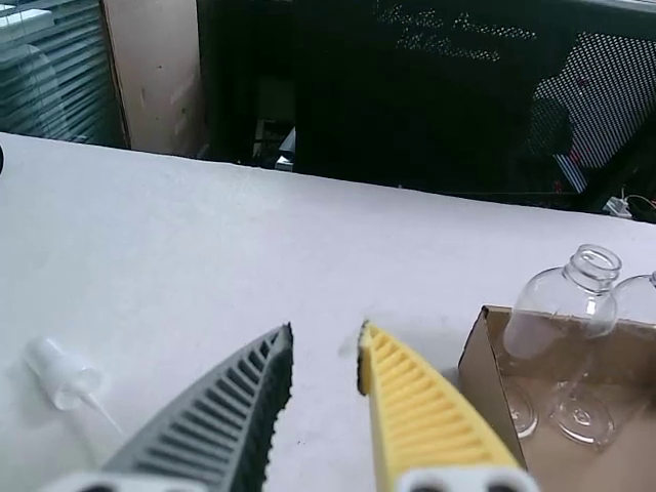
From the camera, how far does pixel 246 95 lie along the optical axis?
5.371 feet

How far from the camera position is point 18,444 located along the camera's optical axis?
224mm

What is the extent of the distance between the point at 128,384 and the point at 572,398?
0.25 meters

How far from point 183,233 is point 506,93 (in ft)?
1.31

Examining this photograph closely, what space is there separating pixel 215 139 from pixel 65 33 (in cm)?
61.0

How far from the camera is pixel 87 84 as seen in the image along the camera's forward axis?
933mm

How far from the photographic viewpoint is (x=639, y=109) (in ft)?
1.77

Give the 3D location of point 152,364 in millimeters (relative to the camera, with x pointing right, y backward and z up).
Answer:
(-102, -271, -68)

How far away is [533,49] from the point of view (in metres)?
0.49

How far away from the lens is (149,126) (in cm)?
104.0

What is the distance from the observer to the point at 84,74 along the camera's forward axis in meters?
0.92

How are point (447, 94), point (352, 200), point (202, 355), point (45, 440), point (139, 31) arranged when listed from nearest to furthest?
point (45, 440) < point (202, 355) < point (352, 200) < point (447, 94) < point (139, 31)

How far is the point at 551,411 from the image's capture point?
0.856 feet

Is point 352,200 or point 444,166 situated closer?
point 352,200

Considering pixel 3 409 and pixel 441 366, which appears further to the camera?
pixel 441 366

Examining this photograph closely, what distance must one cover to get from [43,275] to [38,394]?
0.330 feet

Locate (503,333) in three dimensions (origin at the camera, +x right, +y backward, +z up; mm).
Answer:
(102, -268, -50)
